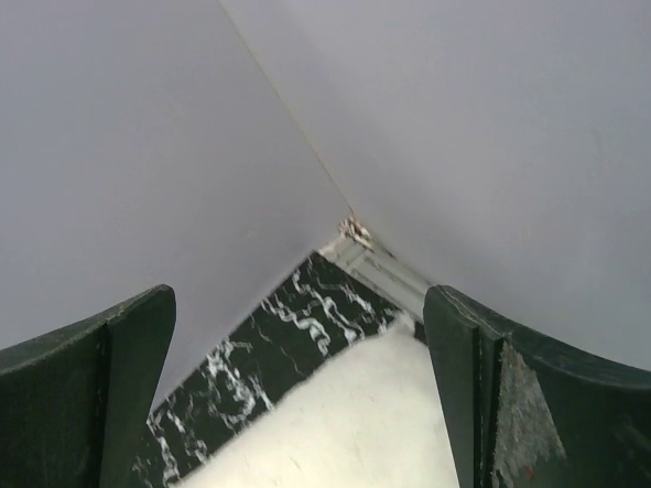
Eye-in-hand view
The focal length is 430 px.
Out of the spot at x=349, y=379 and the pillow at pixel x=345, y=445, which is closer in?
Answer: the pillow at pixel x=345, y=445
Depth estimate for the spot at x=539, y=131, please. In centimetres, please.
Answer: 25.5 centimetres
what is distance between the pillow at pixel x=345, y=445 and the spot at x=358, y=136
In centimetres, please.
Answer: 31.5 centimetres
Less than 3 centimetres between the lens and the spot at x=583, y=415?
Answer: no
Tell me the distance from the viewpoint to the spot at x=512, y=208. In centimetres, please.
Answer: 33.3 centimetres
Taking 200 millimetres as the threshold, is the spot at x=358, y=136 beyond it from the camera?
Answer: yes
